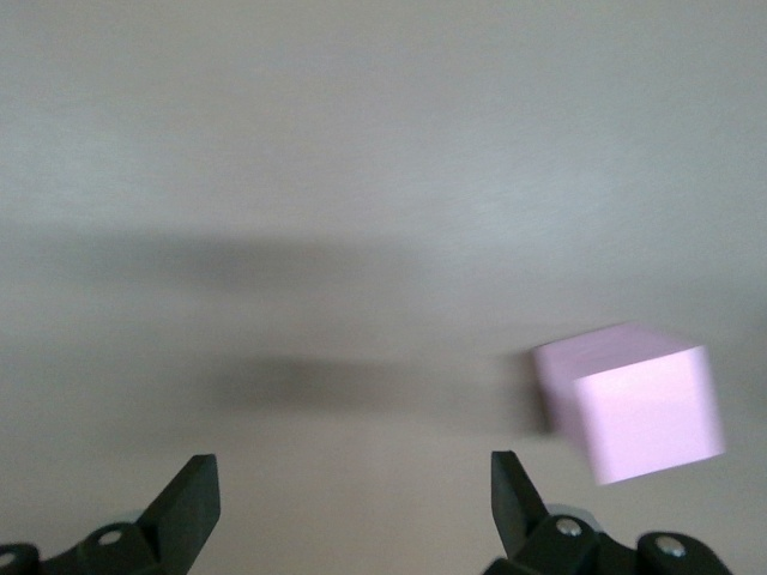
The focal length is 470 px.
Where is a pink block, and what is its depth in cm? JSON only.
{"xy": [629, 389], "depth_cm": 23.6}
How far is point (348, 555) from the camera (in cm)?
30.8
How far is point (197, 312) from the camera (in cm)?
28.7
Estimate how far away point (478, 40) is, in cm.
26.9
